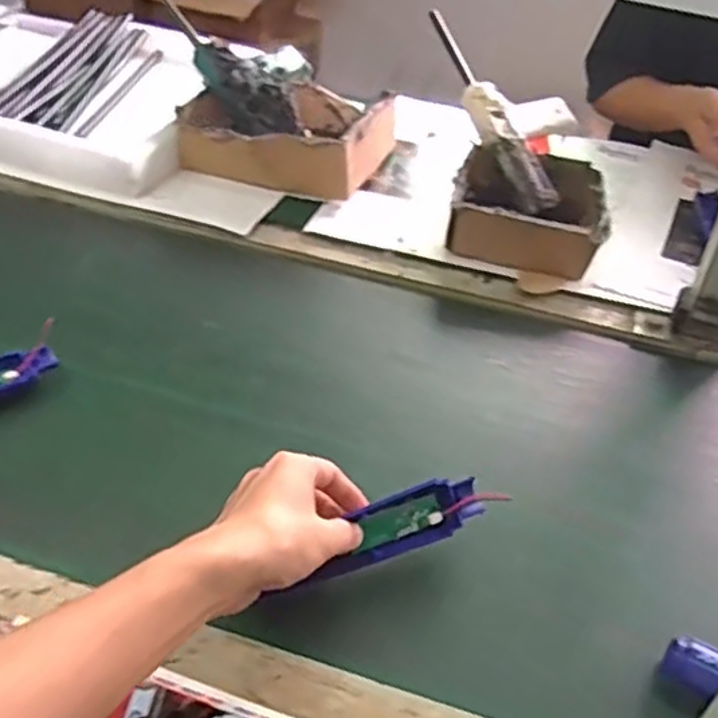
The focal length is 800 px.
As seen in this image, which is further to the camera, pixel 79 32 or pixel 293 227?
pixel 79 32

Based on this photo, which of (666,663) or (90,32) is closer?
(666,663)

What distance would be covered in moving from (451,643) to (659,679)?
13.0 centimetres

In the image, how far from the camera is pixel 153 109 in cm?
102.2

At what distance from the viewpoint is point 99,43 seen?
42.83 inches

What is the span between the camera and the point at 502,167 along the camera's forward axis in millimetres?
847

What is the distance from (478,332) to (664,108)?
1.536 feet

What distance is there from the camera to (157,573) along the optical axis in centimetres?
38.3

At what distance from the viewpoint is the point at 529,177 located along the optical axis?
0.842m

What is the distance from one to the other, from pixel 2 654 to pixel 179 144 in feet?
2.206

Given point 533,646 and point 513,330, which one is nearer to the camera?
point 533,646

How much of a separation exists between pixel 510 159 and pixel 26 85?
1.905 ft

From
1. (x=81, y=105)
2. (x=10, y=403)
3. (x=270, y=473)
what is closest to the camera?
(x=270, y=473)

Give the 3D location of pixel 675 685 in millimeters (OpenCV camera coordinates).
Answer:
(193, 199, 480)

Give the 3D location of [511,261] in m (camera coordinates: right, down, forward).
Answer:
(0.154, -0.098, 0.796)

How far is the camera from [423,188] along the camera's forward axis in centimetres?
100.4

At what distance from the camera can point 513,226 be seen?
0.787 m

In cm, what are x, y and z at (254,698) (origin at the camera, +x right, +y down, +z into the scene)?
(-6.0, 19.5, 45.9)

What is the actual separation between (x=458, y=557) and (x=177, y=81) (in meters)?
0.808

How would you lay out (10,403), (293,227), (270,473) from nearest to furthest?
(270,473), (10,403), (293,227)

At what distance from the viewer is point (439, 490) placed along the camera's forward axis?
542mm

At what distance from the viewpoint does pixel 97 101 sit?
3.276ft

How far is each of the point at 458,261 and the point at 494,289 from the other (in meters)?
0.053
